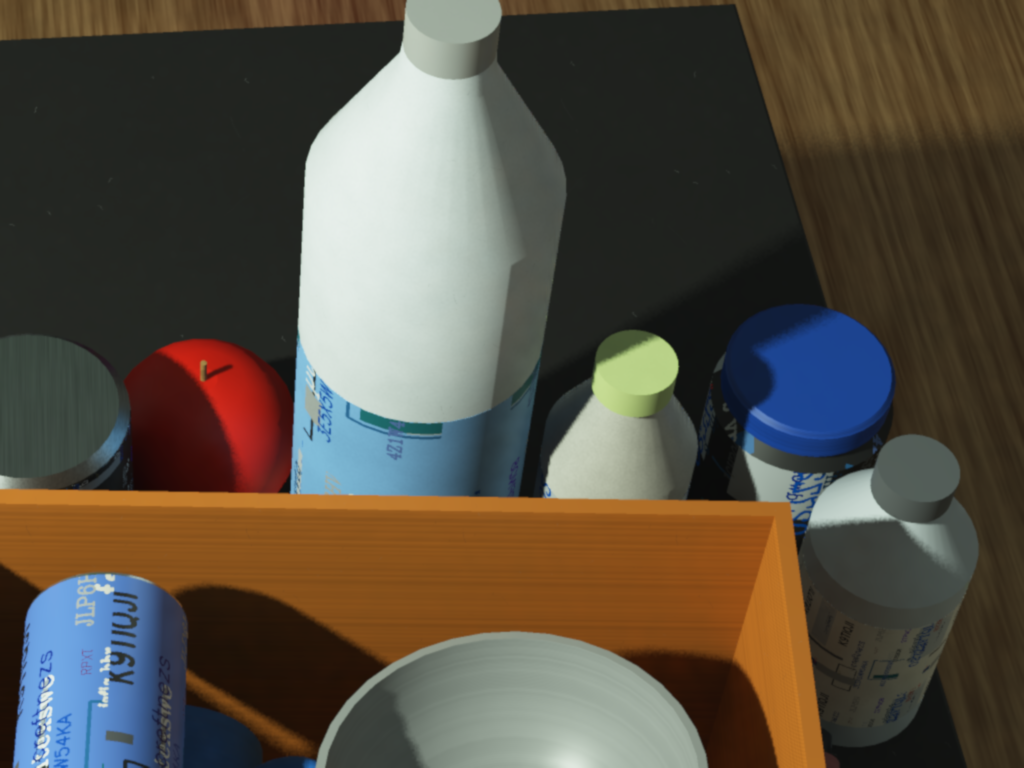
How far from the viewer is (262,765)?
0.894m

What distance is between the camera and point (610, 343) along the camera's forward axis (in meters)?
0.963

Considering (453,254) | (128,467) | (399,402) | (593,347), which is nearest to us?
(453,254)

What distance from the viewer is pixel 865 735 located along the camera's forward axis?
40.82 inches

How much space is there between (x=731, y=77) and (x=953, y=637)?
71.5 cm

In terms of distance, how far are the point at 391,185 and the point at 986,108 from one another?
55.86 inches

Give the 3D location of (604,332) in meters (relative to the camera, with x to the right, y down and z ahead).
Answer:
(0.040, -0.022, 1.162)

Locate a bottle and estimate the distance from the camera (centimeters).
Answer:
(426, 272), 86.6 centimeters

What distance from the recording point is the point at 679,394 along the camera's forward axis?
45.06 inches

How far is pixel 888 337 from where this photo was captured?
203.5 cm

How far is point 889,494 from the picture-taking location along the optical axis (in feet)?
3.107

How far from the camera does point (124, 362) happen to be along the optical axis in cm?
112.8

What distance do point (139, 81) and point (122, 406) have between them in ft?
0.964

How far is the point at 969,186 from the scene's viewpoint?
2.142m

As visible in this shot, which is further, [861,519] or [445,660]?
[861,519]

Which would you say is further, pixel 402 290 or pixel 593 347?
pixel 593 347

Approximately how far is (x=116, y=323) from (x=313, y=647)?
0.246 metres

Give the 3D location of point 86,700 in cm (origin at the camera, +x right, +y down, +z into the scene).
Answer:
(-13.2, 9.8, 82.8)
